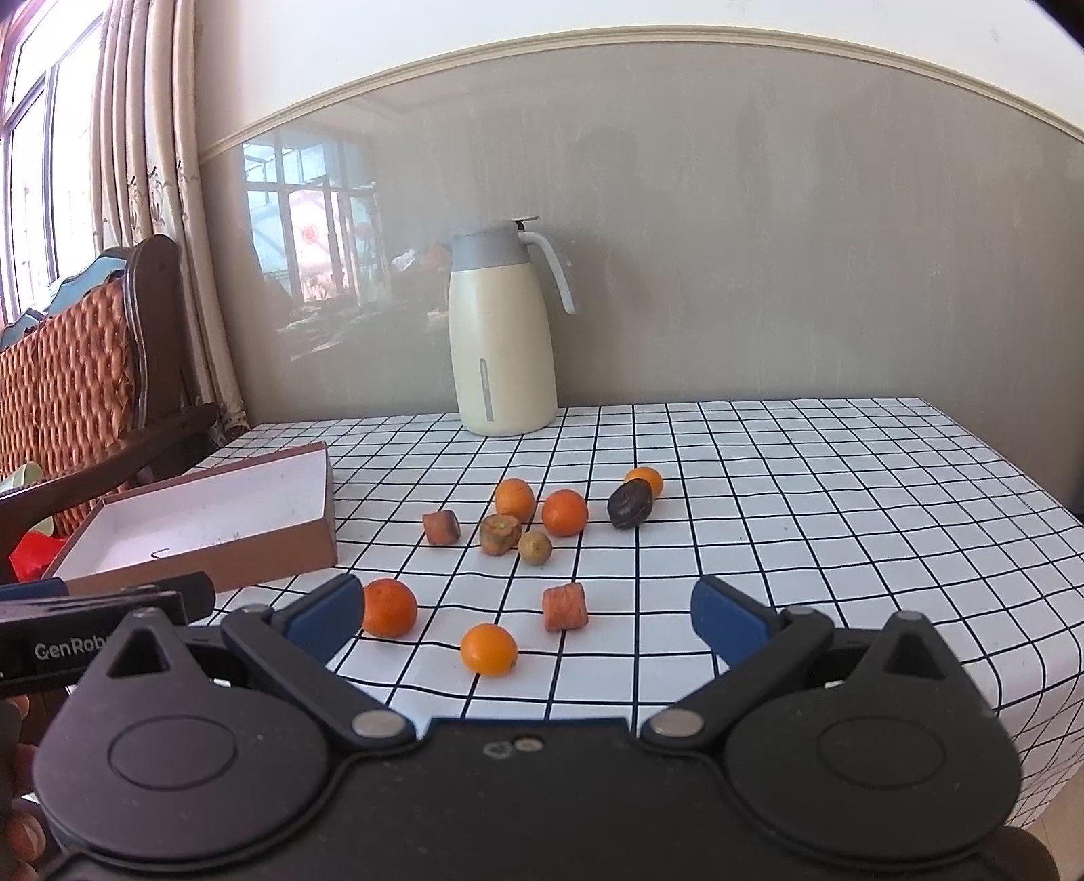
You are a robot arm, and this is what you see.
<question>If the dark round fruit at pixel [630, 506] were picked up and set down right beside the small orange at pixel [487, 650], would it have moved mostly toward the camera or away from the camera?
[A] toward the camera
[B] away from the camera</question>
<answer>A</answer>
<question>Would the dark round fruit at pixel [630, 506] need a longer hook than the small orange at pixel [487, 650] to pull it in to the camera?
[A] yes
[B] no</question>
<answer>A</answer>
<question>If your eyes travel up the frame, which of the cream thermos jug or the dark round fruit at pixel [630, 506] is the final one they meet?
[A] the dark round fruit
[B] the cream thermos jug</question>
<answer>B</answer>
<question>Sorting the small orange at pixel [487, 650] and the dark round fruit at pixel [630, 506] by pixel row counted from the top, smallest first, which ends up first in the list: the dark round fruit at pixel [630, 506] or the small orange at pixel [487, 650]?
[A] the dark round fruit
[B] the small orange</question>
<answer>A</answer>
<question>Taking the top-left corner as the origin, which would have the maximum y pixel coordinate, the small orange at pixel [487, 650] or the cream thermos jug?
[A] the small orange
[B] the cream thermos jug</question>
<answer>A</answer>
